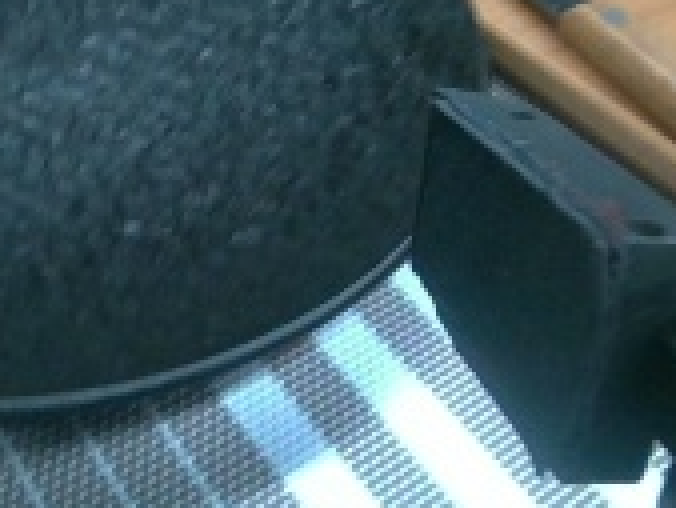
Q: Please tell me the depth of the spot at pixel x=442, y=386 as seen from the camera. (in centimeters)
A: 21.4 cm.
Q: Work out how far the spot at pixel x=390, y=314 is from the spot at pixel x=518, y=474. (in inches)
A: 1.8 in.
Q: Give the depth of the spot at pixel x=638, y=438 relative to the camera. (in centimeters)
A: 9.3 cm.
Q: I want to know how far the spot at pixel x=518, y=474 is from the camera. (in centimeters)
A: 20.4 cm.
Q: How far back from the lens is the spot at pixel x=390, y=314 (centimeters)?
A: 22.2 cm.
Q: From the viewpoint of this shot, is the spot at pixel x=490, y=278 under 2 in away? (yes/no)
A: No.
